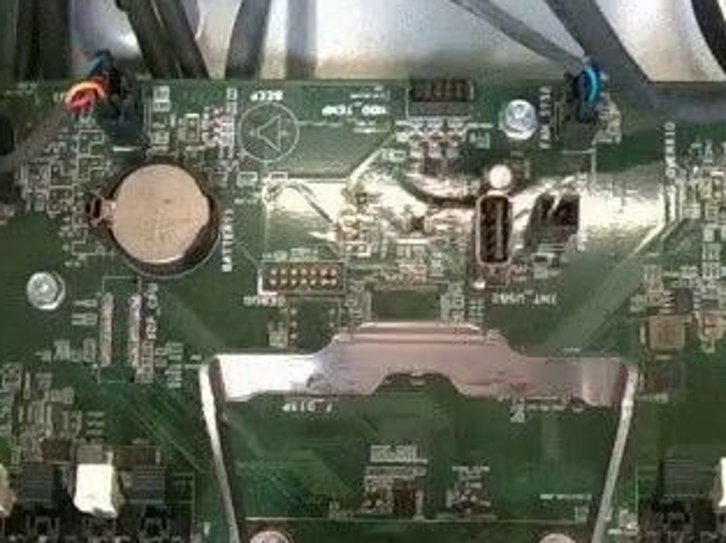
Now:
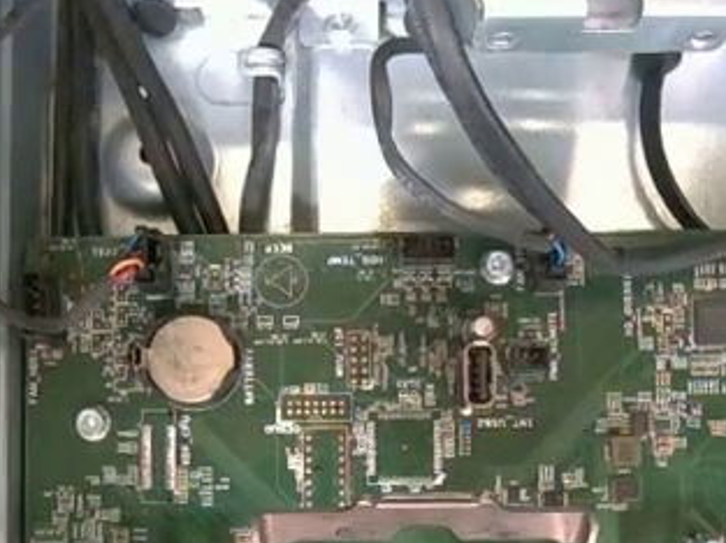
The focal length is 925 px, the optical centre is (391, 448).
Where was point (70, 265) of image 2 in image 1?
[27, 112]
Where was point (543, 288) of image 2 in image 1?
[572, 145]
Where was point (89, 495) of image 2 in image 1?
[38, 373]
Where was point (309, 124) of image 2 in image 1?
out of view
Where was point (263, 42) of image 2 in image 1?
out of view
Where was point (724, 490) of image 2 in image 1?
out of view
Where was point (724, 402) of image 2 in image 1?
out of view
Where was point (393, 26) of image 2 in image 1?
out of view
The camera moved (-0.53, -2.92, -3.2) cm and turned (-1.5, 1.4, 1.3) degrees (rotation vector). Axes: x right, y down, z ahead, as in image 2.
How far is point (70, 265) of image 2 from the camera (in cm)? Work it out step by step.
In image 1: (27, 112)
Lens distortion: small
With the camera's turn undone = (27, 112) rotated by (1.5, -1.4, -1.3) degrees = (-11, 90)
Disparity in y = 90 - 265 = -175 px
Pixels from centre = 90 - 448 = -358 px
Depth = (focal length × move down - pixels from centre × move ahead) / disparity = (925 × (-2.92) - (-358) × (-3.2)) / (-175) = (-2701 - 1145.6) / (-175) = -3846.6 / (-175) = 22.0 cm
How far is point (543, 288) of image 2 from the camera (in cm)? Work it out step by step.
In image 1: (572, 145)
Lens distortion: small
With the camera's turn undone = (572, 145) rotated by (1.5, -1.4, -1.3) degrees = (543, 116)
Disparity in y = 116 - 288 = -172 px
Pixels from centre = 116 - 448 = -332 px
Depth = (focal length × move down - pixels from centre × move ahead) / disparity = (925 × (-2.92) - (-332) × (-3.2)) / (-172) = (-2701 - 1062.4) / (-172) = -3763.4 / (-172) = 21.9 cm
